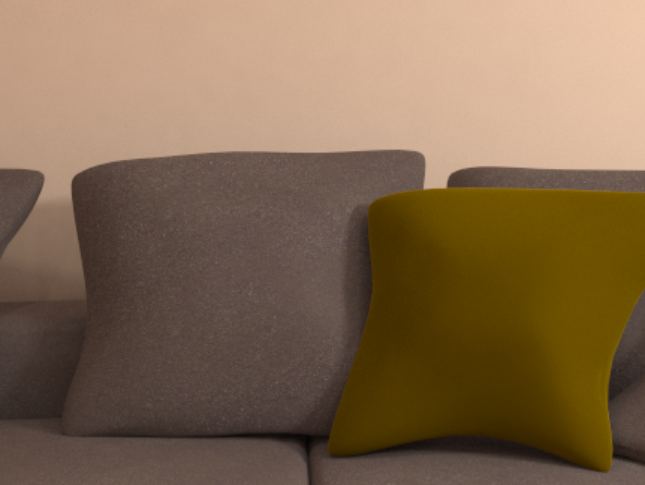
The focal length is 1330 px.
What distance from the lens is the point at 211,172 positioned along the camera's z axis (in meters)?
2.83

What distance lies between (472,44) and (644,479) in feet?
4.40

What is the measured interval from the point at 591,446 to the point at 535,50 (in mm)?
1259

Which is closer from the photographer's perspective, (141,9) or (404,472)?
(404,472)

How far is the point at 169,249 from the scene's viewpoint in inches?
107

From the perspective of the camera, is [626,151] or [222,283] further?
[626,151]

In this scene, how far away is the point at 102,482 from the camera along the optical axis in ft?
7.74

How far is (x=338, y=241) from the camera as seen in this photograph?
2.74 m

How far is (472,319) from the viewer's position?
2456 mm

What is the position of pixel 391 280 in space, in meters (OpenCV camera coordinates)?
(0.13, 0.08, 2.60)

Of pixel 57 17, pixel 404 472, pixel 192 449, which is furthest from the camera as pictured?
pixel 57 17

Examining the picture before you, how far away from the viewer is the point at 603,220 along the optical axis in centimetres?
251

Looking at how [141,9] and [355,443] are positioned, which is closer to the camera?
[355,443]

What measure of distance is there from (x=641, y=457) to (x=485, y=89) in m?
1.22

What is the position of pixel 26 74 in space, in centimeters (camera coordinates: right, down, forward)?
(-73, -42, 328)

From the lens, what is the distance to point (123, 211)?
2.79 metres

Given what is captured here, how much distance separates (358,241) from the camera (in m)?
2.76

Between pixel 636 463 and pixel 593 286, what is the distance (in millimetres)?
327

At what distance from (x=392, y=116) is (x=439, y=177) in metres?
0.19

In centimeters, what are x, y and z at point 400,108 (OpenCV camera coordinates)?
(19, -33, 333)

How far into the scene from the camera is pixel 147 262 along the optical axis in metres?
2.73

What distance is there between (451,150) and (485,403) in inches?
40.9

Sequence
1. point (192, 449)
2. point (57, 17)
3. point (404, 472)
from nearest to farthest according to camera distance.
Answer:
point (404, 472)
point (192, 449)
point (57, 17)
